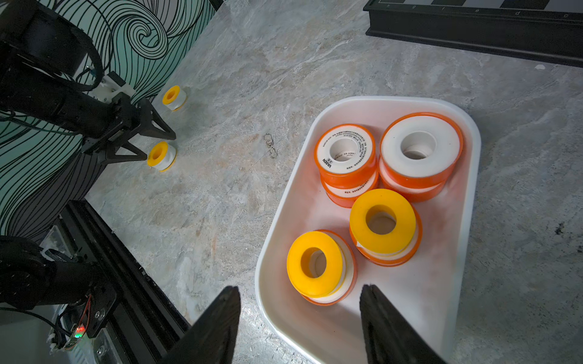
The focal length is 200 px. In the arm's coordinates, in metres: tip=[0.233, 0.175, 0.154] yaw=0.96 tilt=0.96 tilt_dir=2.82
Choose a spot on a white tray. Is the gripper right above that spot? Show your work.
White tray: pixel (422, 284)
Where the gripper would land: (343, 290)
Offset right in the picture ≈ 0.070 m
Offset up in the picture ≈ 0.004 m
Picture right, in the arm's axes = (cos(yaw), sin(yaw)) = (cos(0.96), sin(0.96)) = (0.574, 0.819)
Picture up, in the arm's axes = (-sin(yaw), cos(yaw)) = (-0.819, 0.574)
Move = offset right · picture right + offset up · picture up = 0.070 · (0.574, 0.819) + 0.004 · (-0.819, 0.574) = (0.037, 0.060) m
New position = tip + move = (0.233, 0.175) + (0.037, 0.060) = (0.270, 0.235) m
Distance to move = √(0.037² + 0.060²) = 0.070 m
Lined up (within 0.02 m)? 0.070 ≥ 0.02, so no
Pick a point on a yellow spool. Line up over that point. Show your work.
Yellow spool: pixel (377, 201)
Where the gripper would land: (343, 290)
Offset right in the picture ≈ 0.042 m
Offset up in the picture ≈ 0.073 m
Picture right, in the arm's axes = (cos(yaw), sin(yaw)) = (cos(0.96), sin(0.96)) = (0.574, 0.819)
Picture up, in the arm's axes = (-sin(yaw), cos(yaw)) = (-0.819, 0.574)
Move = offset right · picture right + offset up · picture up = 0.042 · (0.574, 0.819) + 0.073 · (-0.819, 0.574) = (-0.036, 0.076) m
New position = tip + move = (0.233, 0.175) + (-0.036, 0.076) = (0.197, 0.251) m
Distance to move = √((-0.036)² + 0.076²) = 0.084 m
Lined up before moving (within 0.02 m)? 0.084 ≥ 0.02, so no
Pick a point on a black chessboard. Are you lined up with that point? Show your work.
Black chessboard: pixel (533, 29)
Where the gripper would land: (343, 290)
Offset right in the picture ≈ 0.232 m
Offset up in the picture ≈ 0.249 m
Picture right, in the arm's axes = (cos(yaw), sin(yaw)) = (cos(0.96), sin(0.96)) = (0.574, 0.819)
Picture up, in the arm's axes = (-sin(yaw), cos(yaw)) = (-0.819, 0.574)
Move = offset right · picture right + offset up · picture up = 0.232 · (0.574, 0.819) + 0.249 · (-0.819, 0.574) = (-0.071, 0.333) m
New position = tip + move = (0.233, 0.175) + (-0.071, 0.333) = (0.162, 0.508) m
Distance to move = √((-0.071)² + 0.333²) = 0.340 m
Lined up (within 0.02 m)? 0.340 ≥ 0.02, so no
